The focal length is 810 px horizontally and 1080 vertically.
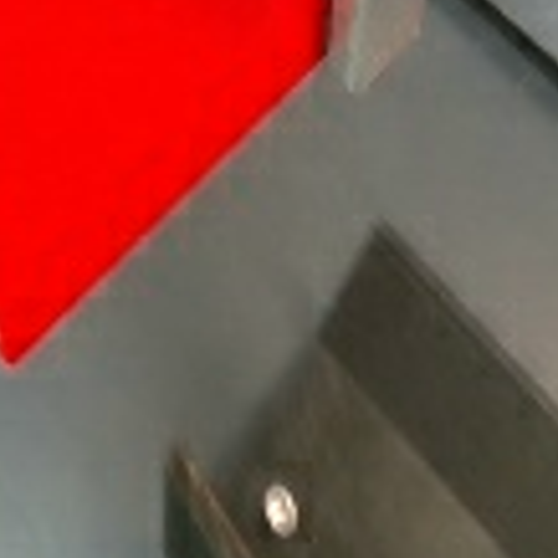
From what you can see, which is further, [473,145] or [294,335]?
[473,145]

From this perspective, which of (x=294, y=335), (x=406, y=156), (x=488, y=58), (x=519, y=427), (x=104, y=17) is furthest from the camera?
(x=488, y=58)

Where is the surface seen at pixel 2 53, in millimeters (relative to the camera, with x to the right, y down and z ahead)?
(-33, -20, 92)

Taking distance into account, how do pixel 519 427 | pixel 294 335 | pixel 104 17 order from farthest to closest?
pixel 294 335 → pixel 519 427 → pixel 104 17

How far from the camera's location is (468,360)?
27.3cm

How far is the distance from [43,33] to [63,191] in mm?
21

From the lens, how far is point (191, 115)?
12.3 cm

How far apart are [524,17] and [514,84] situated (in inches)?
0.89

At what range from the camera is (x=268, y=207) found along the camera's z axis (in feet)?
1.048

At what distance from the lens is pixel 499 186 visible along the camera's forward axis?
0.336 meters

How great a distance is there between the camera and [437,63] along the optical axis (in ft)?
1.165

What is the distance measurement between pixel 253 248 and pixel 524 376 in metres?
0.105

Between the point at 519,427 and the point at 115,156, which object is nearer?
the point at 115,156

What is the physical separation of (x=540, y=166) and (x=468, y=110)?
3.5 centimetres

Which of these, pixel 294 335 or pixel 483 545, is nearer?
pixel 483 545

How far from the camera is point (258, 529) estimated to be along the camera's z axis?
0.887 ft

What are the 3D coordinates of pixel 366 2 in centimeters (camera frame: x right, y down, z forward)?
(1.4, -3.4, 12.9)

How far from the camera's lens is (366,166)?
33.2 centimetres

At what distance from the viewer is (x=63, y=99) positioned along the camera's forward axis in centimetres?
10.3

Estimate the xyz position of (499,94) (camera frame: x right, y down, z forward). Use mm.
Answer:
(98, -61, 353)

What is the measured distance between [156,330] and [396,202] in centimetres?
10.5

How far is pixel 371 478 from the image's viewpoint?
281 millimetres

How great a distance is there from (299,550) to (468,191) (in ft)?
0.438
